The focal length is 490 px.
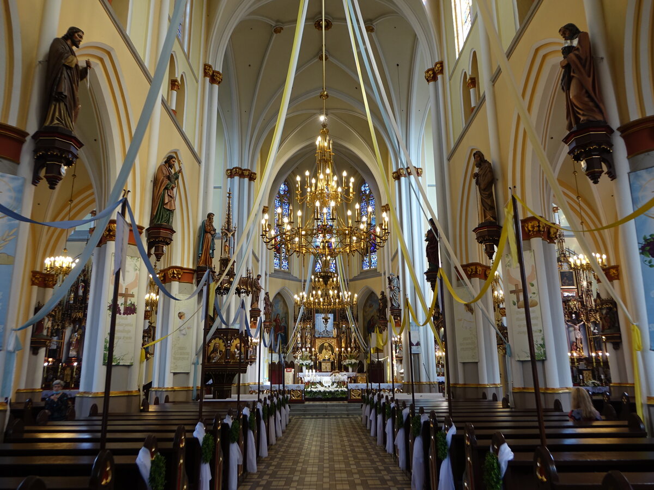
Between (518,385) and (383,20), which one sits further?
(383,20)

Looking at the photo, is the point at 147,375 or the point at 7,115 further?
the point at 147,375

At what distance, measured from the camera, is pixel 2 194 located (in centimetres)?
502

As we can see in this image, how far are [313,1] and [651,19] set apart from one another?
552 inches

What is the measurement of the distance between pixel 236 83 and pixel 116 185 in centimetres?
1468

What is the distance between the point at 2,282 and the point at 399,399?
8.84 m

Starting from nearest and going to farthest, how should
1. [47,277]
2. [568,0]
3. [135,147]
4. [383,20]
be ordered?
1. [135,147]
2. [568,0]
3. [47,277]
4. [383,20]

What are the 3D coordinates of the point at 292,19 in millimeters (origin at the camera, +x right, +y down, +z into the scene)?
(-1218, -7952, 17406)

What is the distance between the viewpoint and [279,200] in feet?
91.6

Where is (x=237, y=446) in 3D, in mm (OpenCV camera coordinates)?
(-1039, 2354, 5766)

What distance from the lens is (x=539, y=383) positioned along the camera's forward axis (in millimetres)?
7754

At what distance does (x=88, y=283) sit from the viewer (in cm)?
1789

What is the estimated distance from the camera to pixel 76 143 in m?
5.42

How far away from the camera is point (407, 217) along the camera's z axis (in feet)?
64.2

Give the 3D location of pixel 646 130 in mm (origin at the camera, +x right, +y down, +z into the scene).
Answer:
(3330, -1190, 5152)

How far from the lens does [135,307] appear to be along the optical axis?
8.29 metres

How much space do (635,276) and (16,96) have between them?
268 inches

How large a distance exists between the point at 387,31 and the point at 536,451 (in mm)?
16597

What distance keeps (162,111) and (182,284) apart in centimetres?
405

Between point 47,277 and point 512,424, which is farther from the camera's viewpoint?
point 47,277

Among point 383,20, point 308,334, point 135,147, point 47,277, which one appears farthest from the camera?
point 308,334

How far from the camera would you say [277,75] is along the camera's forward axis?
19344mm

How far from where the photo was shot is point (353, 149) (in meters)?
24.3
